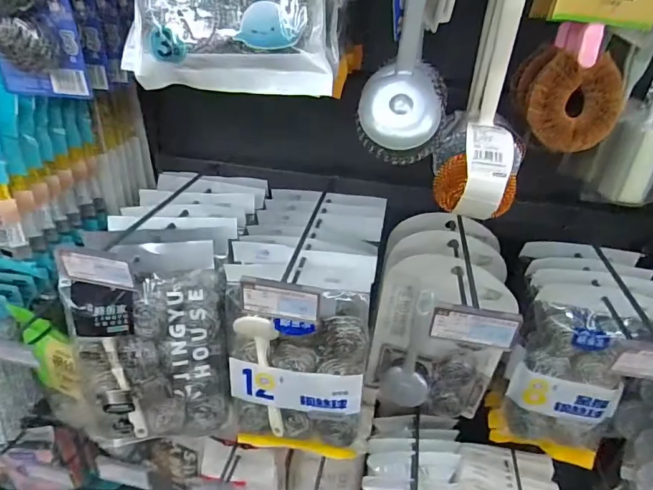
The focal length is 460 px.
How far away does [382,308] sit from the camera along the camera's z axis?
646mm

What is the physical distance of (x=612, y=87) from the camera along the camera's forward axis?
405mm

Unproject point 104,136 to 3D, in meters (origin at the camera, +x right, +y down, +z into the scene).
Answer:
(-0.316, -0.156, 0.660)

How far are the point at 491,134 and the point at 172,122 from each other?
1.733 ft

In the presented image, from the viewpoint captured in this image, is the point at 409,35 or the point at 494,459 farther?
the point at 494,459

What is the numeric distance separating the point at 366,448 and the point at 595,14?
702 millimetres

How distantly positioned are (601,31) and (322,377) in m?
0.471

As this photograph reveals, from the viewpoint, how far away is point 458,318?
42.3cm

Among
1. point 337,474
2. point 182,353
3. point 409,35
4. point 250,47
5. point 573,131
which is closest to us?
point 250,47

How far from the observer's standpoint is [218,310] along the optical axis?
582mm

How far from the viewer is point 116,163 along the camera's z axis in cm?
69.2

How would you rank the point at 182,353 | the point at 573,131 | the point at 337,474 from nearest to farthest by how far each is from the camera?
the point at 573,131 < the point at 182,353 < the point at 337,474

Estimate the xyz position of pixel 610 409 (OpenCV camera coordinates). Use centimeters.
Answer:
(37.8, 21.9, 59.6)

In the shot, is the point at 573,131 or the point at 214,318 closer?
the point at 573,131

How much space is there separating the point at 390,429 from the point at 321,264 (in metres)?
0.457

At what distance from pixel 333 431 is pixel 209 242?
0.307 m

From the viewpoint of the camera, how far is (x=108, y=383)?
0.590 meters

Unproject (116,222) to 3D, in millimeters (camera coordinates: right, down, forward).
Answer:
(-287, -31, 636)

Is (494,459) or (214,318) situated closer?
(214,318)

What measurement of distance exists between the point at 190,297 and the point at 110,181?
0.248m

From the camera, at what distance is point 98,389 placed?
596mm

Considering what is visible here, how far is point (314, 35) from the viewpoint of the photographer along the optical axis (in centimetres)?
32.4

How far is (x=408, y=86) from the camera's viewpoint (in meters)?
0.385
